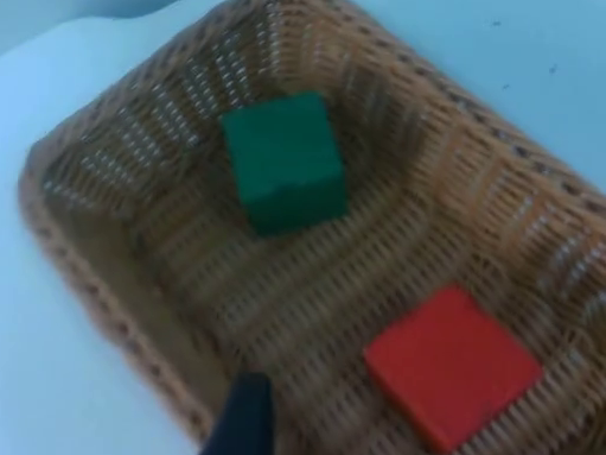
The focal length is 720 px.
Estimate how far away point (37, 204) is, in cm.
34.5
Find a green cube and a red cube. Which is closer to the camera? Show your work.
Green cube: pixel (288, 170), depth ~ 33.5 cm
Red cube: pixel (446, 362), depth ~ 28.9 cm
Depths: 28.9 < 33.5
Closer to the camera: red cube
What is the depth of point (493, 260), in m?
0.353
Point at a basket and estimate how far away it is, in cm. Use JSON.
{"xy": [129, 206], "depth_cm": 39.7}
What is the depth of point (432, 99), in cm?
33.9
